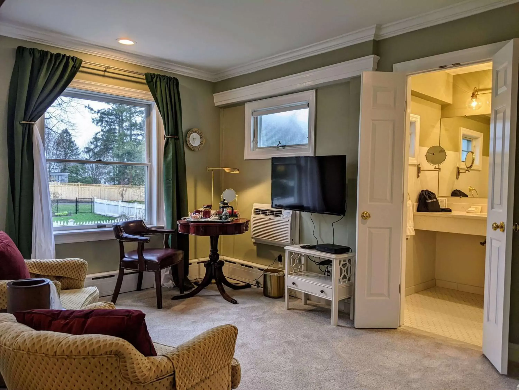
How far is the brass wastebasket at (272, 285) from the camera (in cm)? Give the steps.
Edges: (273, 268), (273, 298)
Real span ≈ 31.5 cm
Span in the image = 298 - 268 = 30 px
Focal length ≈ 390 px
Depth = focal length × real span / span in the image = 390 × 31.5 / 30 = 409.5 cm
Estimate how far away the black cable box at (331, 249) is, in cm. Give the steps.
Edges: (315, 245), (351, 251)
Real span ≈ 31.7 cm
Span in the image = √((351 - 315)² + (251 - 245)²) = 36 px
Depth = focal length × real span / span in the image = 390 × 31.7 / 36 = 343.4 cm
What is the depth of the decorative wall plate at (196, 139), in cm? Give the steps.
Edges: (195, 128), (195, 151)
Real span ≈ 28.0 cm
Span in the image = 151 - 128 = 23 px
Depth = focal length × real span / span in the image = 390 × 28.0 / 23 = 474.8 cm
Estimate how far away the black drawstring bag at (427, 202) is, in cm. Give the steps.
Edges: (416, 209), (441, 209)
Real span ≈ 28.2 cm
Span in the image = 441 - 416 = 25 px
Depth = focal length × real span / span in the image = 390 × 28.2 / 25 = 439.9 cm
